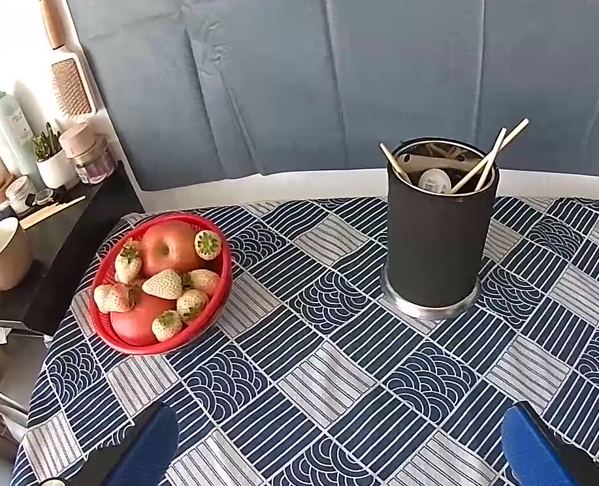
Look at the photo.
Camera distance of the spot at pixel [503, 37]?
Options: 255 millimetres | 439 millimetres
439 millimetres

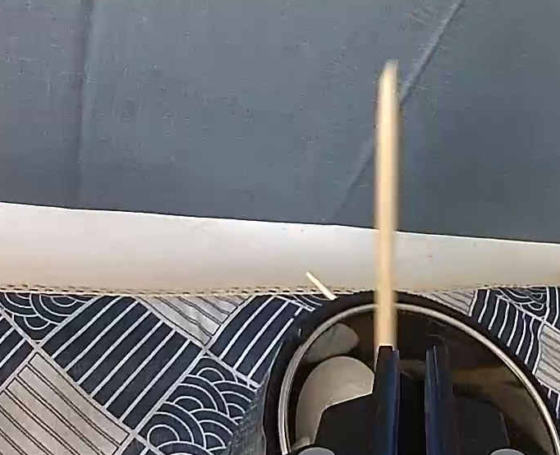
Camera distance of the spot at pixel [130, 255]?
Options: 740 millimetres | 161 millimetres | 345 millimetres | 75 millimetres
345 millimetres

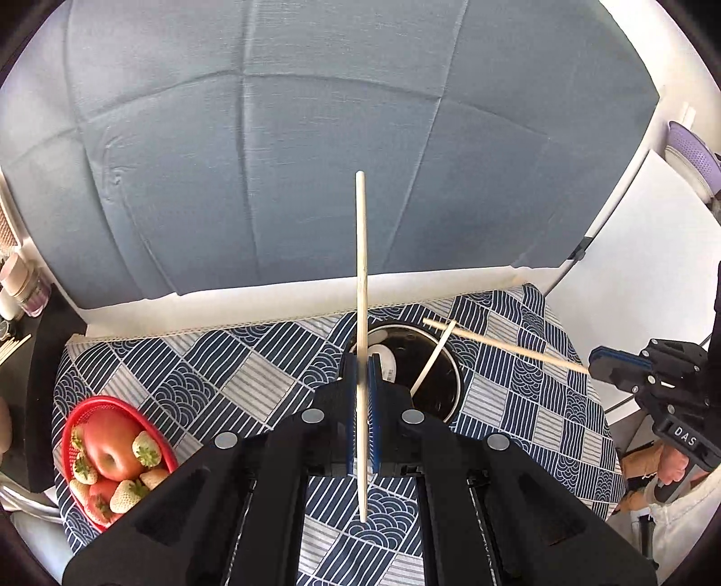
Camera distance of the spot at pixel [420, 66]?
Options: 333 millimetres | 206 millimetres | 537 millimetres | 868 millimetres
206 millimetres

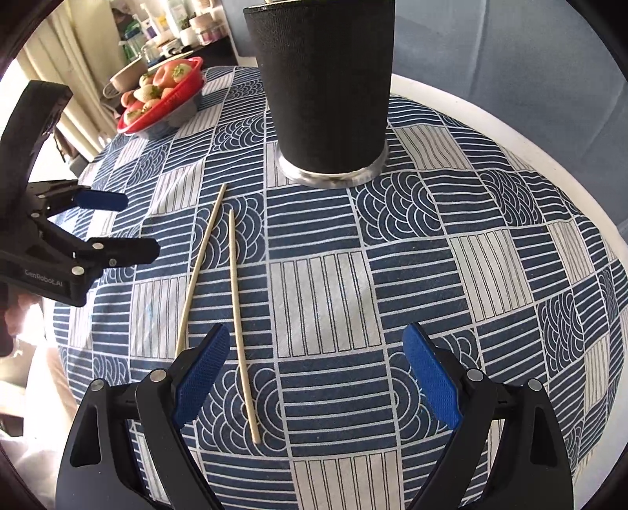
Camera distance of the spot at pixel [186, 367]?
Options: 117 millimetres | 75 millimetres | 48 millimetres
75 millimetres

